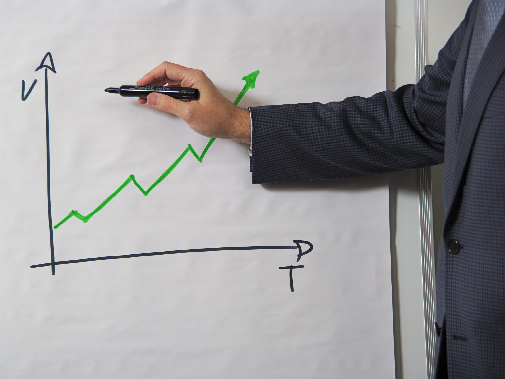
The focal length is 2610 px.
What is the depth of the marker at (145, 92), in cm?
374.0
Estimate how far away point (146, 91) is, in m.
3.731
